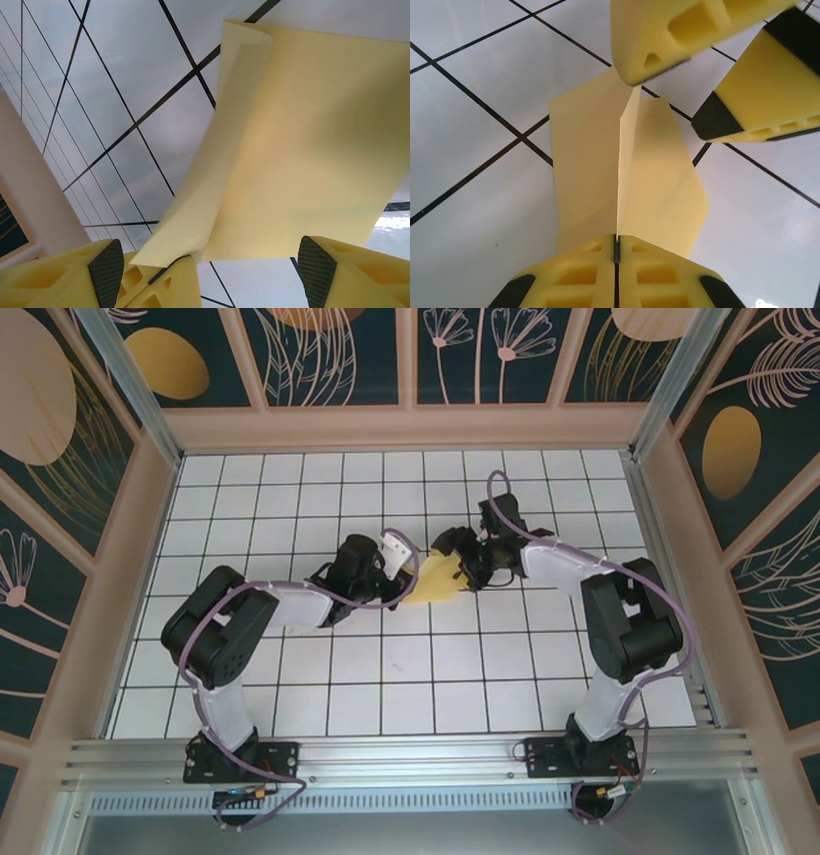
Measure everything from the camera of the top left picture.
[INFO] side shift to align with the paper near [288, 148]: 0.041 m to the right
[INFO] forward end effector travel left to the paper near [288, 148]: 0.050 m
